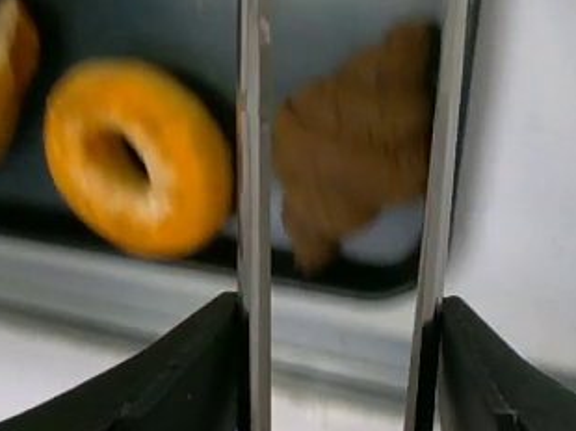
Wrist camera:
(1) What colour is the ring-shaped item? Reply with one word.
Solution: Orange
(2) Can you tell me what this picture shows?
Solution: A blurry close-up looks past two gripper fingers at a dark container holding a ring-shaped, bagel-like item, a brown lumpy item and part of another orange-brown item, all on a pale surface.
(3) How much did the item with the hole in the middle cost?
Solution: The photo can't tell me what it cost.
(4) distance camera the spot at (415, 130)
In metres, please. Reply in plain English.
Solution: It's 0.304 m away.
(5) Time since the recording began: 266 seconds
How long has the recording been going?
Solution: 266 seconds
